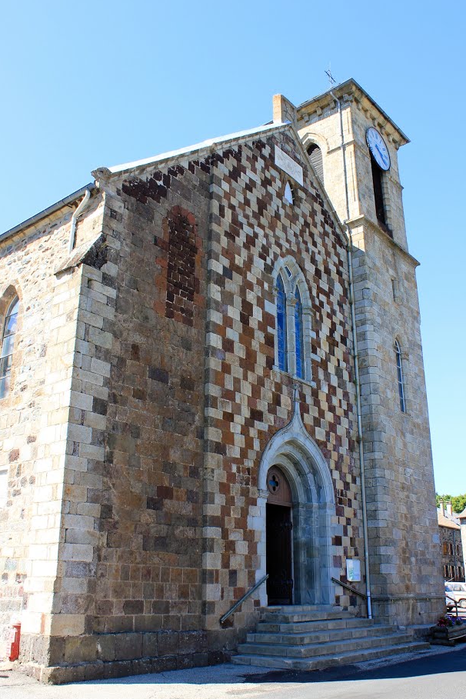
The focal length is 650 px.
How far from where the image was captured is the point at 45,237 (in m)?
12.1

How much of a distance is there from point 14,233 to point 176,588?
7.40 m

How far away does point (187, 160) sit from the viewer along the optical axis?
13460mm

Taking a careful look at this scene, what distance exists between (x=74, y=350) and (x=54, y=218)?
10.9ft

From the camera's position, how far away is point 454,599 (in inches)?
1149

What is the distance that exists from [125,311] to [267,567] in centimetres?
713

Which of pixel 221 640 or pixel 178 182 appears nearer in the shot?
pixel 221 640

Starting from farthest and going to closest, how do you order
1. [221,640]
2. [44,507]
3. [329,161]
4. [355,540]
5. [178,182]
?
[329,161] > [355,540] > [178,182] > [221,640] > [44,507]

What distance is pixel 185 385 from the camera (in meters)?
11.8

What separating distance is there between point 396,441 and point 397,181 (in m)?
9.90

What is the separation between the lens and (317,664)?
10.3m

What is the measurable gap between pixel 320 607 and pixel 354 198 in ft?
38.9

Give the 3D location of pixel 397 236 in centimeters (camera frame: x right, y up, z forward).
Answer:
(544, 372, 2148)

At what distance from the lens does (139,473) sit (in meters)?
10.4

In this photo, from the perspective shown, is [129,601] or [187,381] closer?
[129,601]

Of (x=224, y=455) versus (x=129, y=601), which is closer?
(x=129, y=601)

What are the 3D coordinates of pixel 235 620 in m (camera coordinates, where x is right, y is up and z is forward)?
(0.05, -4.85, 11.52)

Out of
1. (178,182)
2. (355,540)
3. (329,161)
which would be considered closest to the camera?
(178,182)

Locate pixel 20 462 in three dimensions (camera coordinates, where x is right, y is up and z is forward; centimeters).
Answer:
(-350, -186, 1065)

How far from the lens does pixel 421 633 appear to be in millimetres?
15748

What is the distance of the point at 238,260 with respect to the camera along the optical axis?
46.2ft

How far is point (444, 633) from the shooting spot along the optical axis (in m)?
15.2

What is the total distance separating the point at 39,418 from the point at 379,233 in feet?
43.0
